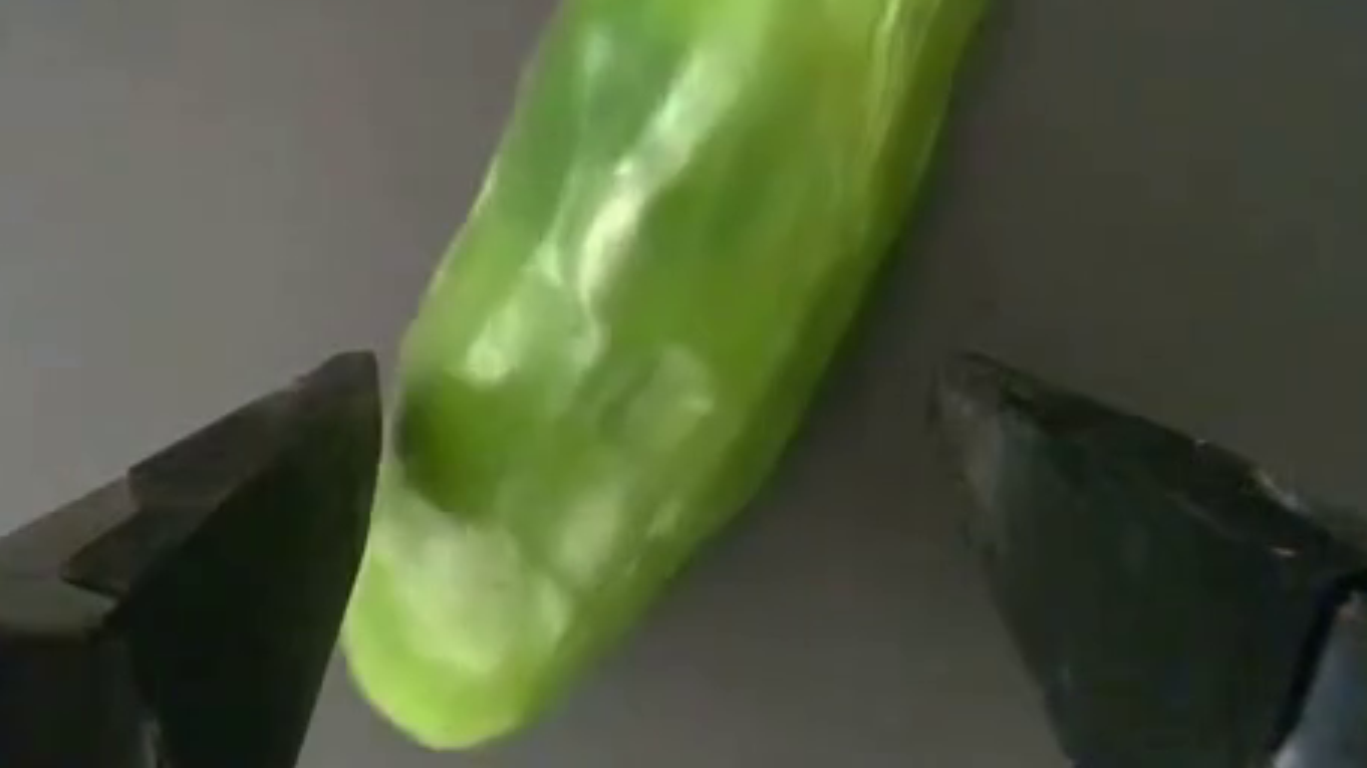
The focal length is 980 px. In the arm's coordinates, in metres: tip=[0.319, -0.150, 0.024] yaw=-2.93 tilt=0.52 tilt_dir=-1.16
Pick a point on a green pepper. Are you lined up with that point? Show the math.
Green pepper: at (700, 188)
Spot straight below the gripper: (661, 414)
Error right in the image ≈ 0.004 m
Error up in the image ≈ 0.023 m
Image right, in the arm's axes = (cos(yaw), sin(yaw)) = (cos(-2.93), sin(-2.93)) = (-0.978, -0.210)
Image up, in the arm's axes = (-sin(yaw), cos(yaw)) = (0.210, -0.978)
Move = error right × image right + error up × image up = 0.004 × (-0.978, -0.210) + 0.023 × (0.210, -0.978) = (0.001, -0.023) m
New position = tip + move = (0.319, -0.150) + (0.001, -0.023) = (0.320, -0.173) m
Distance to move = √(0.001² + (-0.023)²) = 0.023 m
Lined up (within 0.02 m)? 0.023 ≥ 0.02, so no
